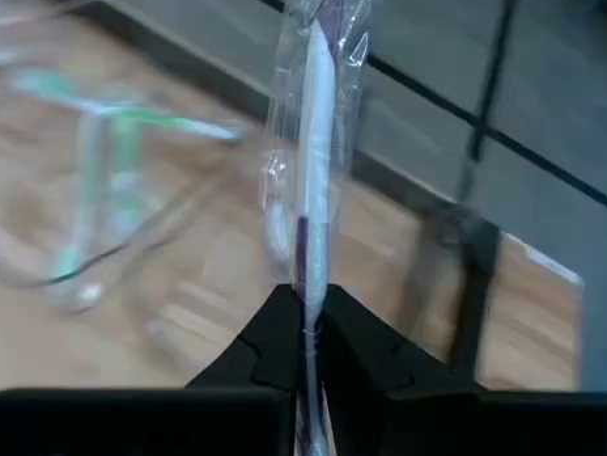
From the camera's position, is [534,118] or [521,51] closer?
[534,118]

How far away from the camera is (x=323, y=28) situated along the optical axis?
11.0 cm

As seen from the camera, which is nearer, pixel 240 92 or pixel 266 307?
pixel 266 307

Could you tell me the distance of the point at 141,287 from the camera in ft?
1.04

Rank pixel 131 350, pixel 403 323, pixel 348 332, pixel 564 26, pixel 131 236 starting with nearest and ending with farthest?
pixel 348 332
pixel 131 350
pixel 131 236
pixel 403 323
pixel 564 26

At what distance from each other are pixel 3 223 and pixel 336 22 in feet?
1.00

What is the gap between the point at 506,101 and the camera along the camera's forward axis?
222.7cm

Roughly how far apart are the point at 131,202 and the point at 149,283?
72 mm

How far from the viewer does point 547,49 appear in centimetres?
262.0

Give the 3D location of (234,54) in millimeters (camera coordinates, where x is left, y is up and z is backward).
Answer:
(71, 178, -433)

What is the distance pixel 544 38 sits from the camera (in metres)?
2.67

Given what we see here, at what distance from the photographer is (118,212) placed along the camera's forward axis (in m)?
0.34

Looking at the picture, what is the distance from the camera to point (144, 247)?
1.089 feet

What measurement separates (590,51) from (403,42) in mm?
1447

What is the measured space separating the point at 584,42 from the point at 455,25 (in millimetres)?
1024

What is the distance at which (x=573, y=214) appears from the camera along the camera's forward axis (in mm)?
2006

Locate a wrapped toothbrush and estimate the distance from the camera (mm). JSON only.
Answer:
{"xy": [306, 148], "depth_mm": 108}

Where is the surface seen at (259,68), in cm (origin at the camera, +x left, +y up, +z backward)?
(4.6, 16.5, -44.0)
